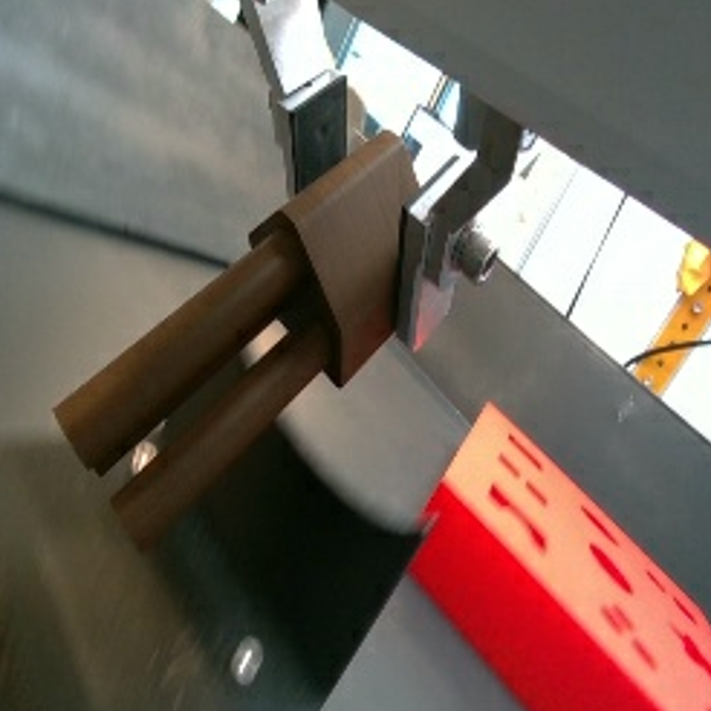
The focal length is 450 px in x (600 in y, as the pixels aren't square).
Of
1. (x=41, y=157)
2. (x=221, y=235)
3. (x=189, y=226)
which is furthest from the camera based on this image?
(x=221, y=235)

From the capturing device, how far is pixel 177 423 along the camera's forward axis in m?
0.21

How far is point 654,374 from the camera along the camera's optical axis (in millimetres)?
537

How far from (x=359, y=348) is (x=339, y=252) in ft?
0.07

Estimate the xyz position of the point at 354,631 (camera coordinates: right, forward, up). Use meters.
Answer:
(-0.001, 0.161, -0.074)

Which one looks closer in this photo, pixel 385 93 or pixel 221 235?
pixel 221 235

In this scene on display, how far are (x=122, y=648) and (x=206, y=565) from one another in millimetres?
42

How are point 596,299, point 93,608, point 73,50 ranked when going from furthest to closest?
point 596,299
point 73,50
point 93,608

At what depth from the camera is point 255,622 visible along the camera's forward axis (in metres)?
0.17

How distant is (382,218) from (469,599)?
0.20 metres

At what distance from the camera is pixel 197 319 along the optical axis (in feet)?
0.34

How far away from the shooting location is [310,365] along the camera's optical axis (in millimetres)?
123

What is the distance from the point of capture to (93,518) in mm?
159

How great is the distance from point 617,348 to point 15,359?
59.65 inches

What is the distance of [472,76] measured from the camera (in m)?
0.07

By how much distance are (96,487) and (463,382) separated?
469 mm

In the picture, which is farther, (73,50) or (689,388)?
(689,388)

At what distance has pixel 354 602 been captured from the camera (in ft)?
0.53

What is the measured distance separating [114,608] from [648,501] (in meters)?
0.52

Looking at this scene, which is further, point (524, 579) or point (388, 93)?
point (388, 93)

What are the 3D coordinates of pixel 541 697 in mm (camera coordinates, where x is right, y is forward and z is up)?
(101, 244, -139)

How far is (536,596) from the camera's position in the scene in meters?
0.24

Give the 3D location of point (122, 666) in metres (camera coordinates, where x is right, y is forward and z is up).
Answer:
(-0.070, 0.133, -0.070)
